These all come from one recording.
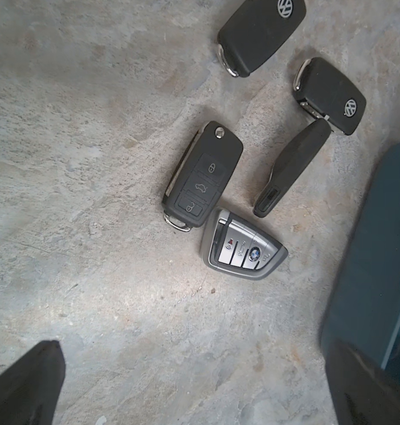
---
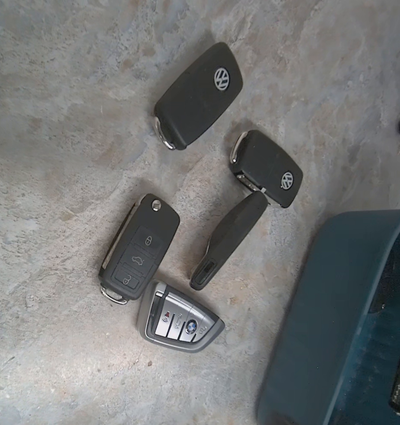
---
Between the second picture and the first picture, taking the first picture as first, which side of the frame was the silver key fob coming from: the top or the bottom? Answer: The top.
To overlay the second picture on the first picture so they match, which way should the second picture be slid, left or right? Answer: Right.
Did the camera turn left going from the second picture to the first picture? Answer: Yes.
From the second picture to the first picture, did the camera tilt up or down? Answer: Down.
